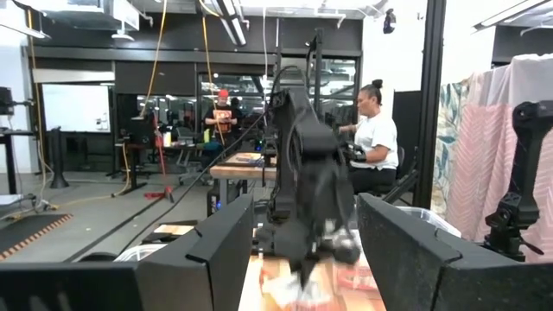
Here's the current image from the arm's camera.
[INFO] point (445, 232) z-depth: 7.2cm
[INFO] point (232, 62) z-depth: 496.9cm
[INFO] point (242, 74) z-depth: 500.7cm
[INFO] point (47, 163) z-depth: 466.6cm
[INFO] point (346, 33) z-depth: 504.2cm
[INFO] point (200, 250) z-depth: 6.3cm
